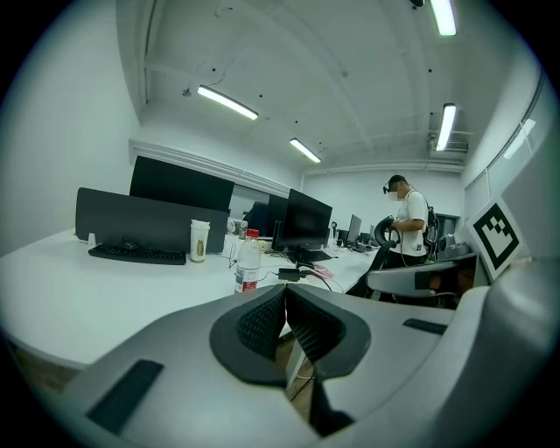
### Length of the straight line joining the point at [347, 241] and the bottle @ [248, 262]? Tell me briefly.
Around 5 ft, point to point.

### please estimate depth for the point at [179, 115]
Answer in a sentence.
Its depth is about 7 ft.

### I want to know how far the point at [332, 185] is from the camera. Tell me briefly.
Around 13 ft.

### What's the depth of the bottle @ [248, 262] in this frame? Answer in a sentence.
The camera is 1 ft from the bottle @ [248, 262].

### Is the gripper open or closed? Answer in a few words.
Closed or nearly closed

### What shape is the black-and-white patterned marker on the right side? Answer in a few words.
Square

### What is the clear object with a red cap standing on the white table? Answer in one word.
Bottle

